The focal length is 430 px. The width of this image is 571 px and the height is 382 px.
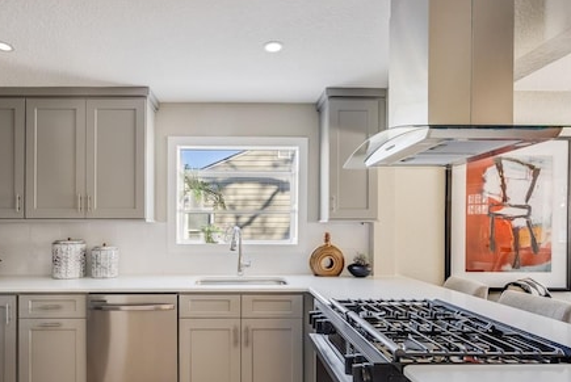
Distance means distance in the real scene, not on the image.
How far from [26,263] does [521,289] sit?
3.80 m

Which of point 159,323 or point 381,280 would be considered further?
point 381,280

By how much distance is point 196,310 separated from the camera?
2818mm

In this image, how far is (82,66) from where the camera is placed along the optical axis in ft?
8.90

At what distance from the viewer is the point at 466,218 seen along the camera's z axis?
350 cm

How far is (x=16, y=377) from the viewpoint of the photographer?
103 inches

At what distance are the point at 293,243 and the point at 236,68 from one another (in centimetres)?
150

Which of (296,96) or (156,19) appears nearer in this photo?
(156,19)

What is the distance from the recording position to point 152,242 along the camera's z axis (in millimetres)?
3453

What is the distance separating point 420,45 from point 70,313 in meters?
2.57

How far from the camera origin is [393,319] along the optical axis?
1784mm

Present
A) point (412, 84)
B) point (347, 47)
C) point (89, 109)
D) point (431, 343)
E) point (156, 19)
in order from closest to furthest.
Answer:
point (431, 343) → point (412, 84) → point (156, 19) → point (347, 47) → point (89, 109)

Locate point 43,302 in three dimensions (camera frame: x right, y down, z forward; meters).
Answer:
(-1.63, 0.75, 2.68)

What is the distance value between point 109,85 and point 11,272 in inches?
67.6

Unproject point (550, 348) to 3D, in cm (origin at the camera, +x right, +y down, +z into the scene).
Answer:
(82, 49, 140)

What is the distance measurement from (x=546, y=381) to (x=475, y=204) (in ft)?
8.38

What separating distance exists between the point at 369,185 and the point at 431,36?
67.8 inches

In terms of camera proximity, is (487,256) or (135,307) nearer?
(135,307)

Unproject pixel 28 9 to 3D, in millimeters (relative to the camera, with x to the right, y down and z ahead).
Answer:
(-1235, -867, 1994)

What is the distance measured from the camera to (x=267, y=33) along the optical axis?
92.8 inches

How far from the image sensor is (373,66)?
2.92 meters

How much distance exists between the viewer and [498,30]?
5.76 ft

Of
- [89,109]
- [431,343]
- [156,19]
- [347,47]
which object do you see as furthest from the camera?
[89,109]
